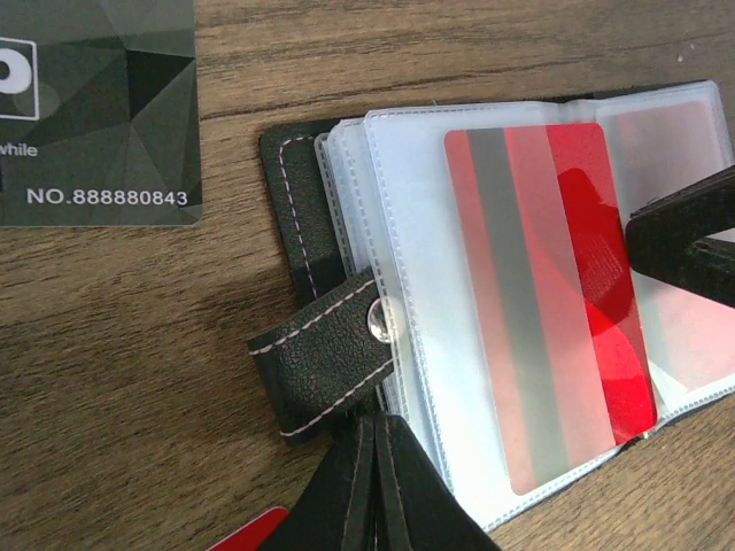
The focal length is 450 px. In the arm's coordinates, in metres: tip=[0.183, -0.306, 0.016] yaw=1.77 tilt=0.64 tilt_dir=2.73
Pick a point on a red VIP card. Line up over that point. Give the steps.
Red VIP card: at (534, 192)
Where the gripper would land: (360, 433)
Error right in the picture ≈ 0.041 m
Error up in the picture ≈ 0.057 m
Picture right, in the arm's axes = (cos(yaw), sin(yaw)) = (cos(1.77), sin(1.77)) = (-0.198, 0.980)
Picture up, in the arm's axes = (-sin(yaw), cos(yaw)) = (-0.980, -0.198)
Move = error right · picture right + error up · picture up = 0.041 · (-0.198, 0.980) + 0.057 · (-0.980, -0.198) = (-0.064, 0.029) m
Target = tip + move = (0.183, -0.306) + (-0.064, 0.029) = (0.119, -0.277) m
Length of the move = √((-0.064)² + 0.029²) = 0.070 m
Already lined up (within 0.02 m)? 0.070 ≥ 0.02, so no
